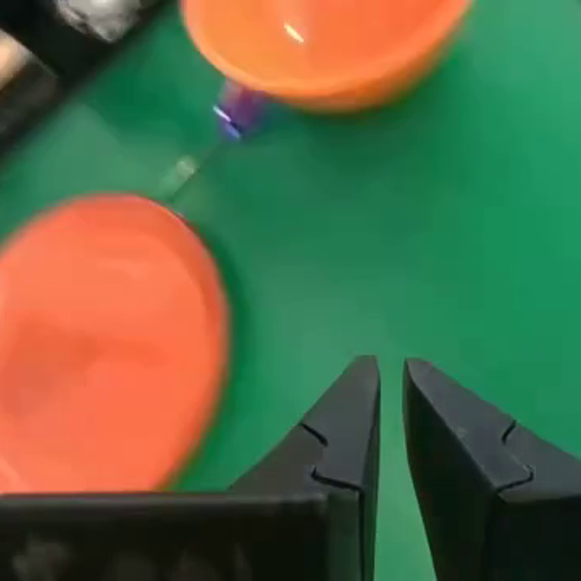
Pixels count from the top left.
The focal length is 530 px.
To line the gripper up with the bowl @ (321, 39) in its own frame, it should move 3.7cm to the left and 9.8cm up.
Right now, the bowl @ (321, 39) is 39.5cm from the gripper tips.
